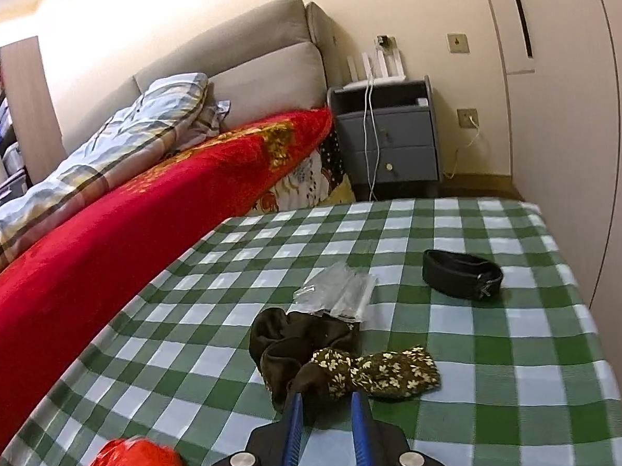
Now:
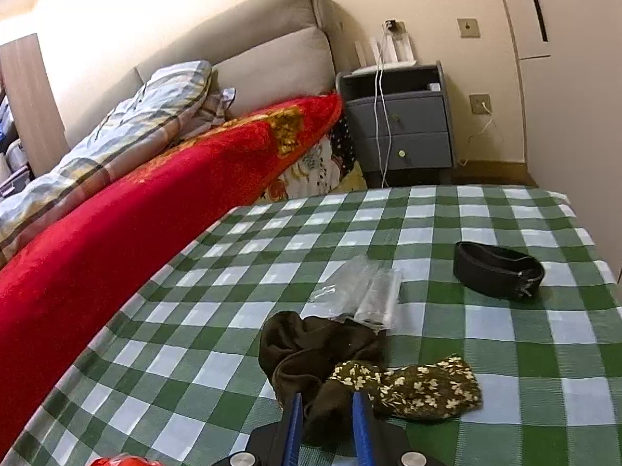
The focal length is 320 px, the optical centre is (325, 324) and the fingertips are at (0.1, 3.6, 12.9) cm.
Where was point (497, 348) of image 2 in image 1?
[457, 341]
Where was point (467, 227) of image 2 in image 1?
[439, 237]
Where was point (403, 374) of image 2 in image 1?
[371, 359]
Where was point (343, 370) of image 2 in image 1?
[319, 355]
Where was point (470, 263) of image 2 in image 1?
[435, 268]
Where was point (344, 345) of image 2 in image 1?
[321, 335]
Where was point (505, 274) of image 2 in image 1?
[465, 276]
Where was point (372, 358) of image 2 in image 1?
[345, 347]
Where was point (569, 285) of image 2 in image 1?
[529, 286]
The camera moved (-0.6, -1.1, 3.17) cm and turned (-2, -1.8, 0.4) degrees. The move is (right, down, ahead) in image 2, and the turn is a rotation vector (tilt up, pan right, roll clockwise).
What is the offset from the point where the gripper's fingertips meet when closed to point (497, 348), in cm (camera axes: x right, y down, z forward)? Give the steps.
Match in image 1: (457, 341)
Lens distortion: too large to triangulate
Depth by eye ≈ 17.0 cm
Right of the camera ≈ 10.2 cm
Down from the camera ≈ 1.4 cm
From the fingertips = (right, down, depth) - fingertips = (10.2, 1.4, 17.0) - (0.1, 3.6, 12.9) = (10.1, -2.2, 4.1) cm
Would the fingertips close on that exact spot? no
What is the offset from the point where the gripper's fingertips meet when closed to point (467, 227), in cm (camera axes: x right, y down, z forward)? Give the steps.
Match in image 1: (439, 237)
Lens distortion: too large to triangulate
Depth by eye ≈ 27.5 cm
Right of the camera ≈ 13.6 cm
Down from the camera ≈ -9.3 cm
From the fingertips = (right, down, depth) - fingertips = (13.6, -9.3, 27.5) - (0.1, 3.6, 12.9) = (13.5, -12.9, 14.6) cm
Would the fingertips close on that exact spot? no
